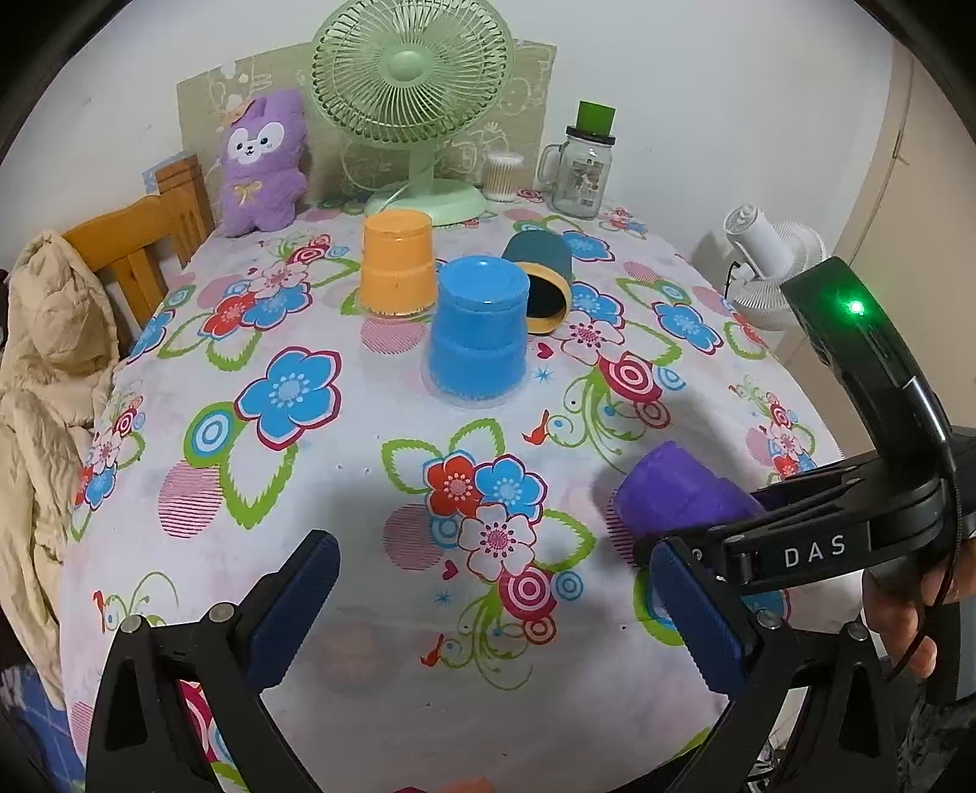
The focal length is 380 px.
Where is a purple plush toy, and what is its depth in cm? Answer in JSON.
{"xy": [262, 188], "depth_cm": 36.0}
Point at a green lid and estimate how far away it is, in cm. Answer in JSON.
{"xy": [595, 116], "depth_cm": 37.3}
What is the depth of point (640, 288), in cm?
37.9
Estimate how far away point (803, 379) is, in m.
0.98
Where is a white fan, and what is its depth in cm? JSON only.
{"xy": [778, 252], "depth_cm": 54.1}
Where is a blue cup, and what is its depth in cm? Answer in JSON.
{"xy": [479, 331], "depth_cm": 20.6}
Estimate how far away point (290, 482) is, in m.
0.20
